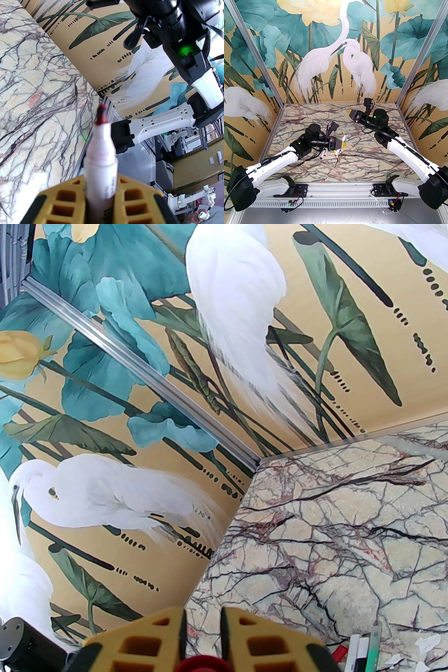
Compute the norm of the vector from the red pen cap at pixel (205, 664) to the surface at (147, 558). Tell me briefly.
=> ~72.6 centimetres
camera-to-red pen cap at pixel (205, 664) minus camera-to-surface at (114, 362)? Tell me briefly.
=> Roughly -70.7 centimetres.
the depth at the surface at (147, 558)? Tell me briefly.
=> Depth: 72.1 centimetres.
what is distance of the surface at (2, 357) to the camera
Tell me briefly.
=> That's 59.3 centimetres.
